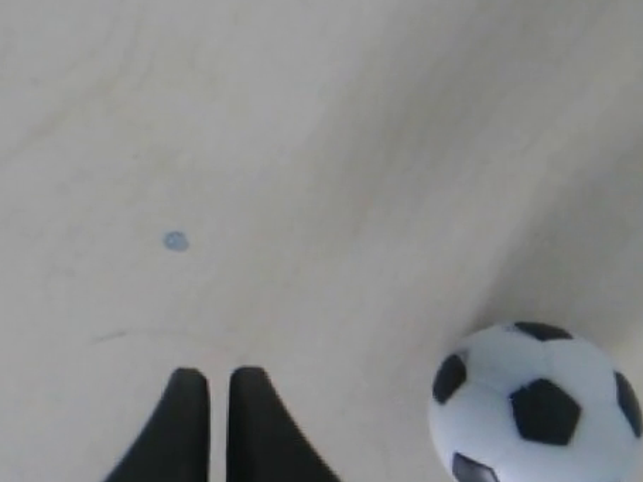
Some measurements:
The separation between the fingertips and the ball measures 52 mm.
